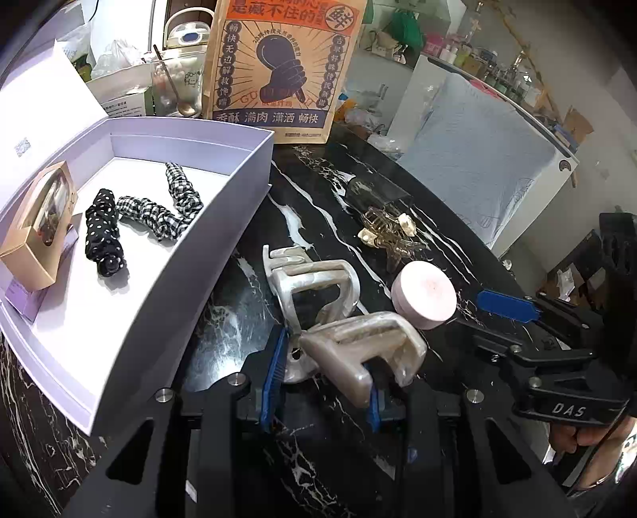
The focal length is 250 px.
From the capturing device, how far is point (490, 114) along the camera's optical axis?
0.508 metres

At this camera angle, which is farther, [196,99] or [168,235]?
[196,99]

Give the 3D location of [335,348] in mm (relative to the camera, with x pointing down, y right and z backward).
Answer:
(31, 7, -91)

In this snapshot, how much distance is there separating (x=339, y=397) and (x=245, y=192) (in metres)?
0.143

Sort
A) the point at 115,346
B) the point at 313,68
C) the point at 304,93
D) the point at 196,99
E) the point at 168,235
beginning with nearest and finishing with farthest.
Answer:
the point at 115,346, the point at 168,235, the point at 313,68, the point at 304,93, the point at 196,99

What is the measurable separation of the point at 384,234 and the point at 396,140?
5.435 feet

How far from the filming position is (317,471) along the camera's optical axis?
98 mm

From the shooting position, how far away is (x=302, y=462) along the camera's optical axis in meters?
0.100

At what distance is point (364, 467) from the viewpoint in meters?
0.103

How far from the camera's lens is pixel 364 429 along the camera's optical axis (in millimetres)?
117

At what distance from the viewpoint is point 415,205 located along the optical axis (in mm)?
257

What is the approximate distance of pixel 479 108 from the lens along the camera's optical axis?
20.40 inches

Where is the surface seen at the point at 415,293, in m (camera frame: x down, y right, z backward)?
(0.016, 0.066, -0.154)

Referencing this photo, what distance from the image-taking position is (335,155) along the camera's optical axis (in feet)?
0.922

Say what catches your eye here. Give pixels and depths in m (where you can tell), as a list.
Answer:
- open lavender box (239, 191): 0.145 m
- small tan carton (40, 227)

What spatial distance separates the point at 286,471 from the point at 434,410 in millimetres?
89

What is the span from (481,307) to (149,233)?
0.895ft

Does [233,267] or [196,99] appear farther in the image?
[196,99]
